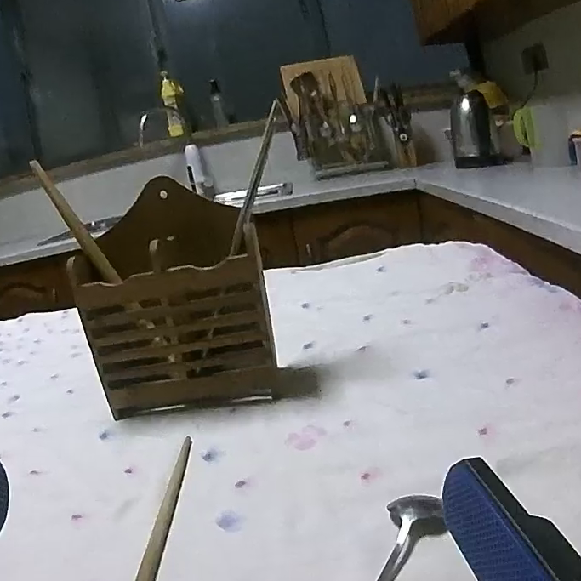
The wooden utensil caddy measures 15.0 centimeters across.
The wooden utensil caddy sits 40.9 centimeters from the camera.
The image puts the metal spoon at 416,516 at a depth of 24.3 centimeters.
